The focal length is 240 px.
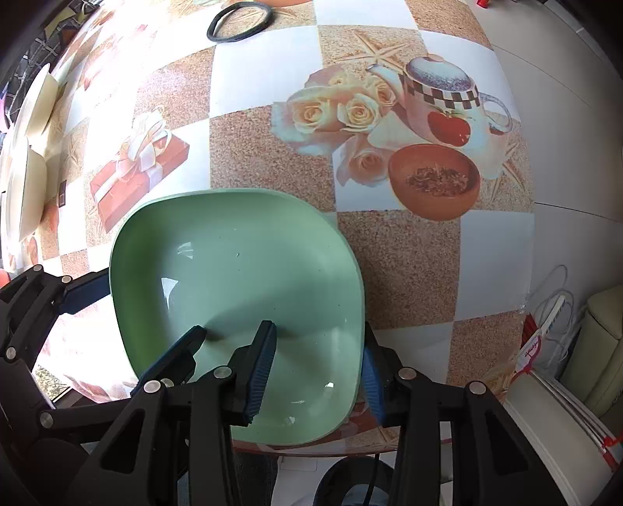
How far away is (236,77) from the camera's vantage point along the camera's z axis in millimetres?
116

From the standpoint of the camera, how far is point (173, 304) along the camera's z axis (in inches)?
5.48

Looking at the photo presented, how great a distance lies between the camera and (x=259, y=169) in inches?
5.00

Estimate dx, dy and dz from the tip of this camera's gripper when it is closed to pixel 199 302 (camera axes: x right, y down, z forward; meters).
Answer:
(-0.072, -0.013, 0.008)

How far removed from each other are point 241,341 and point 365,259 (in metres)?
0.088

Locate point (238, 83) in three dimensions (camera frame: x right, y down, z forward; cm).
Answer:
(-4.8, -11.7, 11.6)

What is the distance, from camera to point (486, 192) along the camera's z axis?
116mm

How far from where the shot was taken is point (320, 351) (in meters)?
0.131

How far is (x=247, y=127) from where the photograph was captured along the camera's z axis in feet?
0.402

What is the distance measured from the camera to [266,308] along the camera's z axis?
0.435 feet

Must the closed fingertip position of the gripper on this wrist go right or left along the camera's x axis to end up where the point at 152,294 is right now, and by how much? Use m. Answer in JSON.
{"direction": "left", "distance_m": 0.110}

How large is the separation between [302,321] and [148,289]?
0.106 m

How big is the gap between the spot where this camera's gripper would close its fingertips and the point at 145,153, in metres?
0.172

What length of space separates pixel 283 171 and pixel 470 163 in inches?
4.46

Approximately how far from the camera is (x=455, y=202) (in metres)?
0.120

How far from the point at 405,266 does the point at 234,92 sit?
0.498 feet

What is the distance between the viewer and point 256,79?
115mm

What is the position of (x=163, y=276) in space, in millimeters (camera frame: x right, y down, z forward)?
(-99, 8, 136)

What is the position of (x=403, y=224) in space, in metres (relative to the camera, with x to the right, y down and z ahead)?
(0.050, -0.023, 0.125)

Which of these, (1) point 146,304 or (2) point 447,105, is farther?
(1) point 146,304

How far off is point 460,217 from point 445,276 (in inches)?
1.44

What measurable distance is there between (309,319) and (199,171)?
0.112 meters
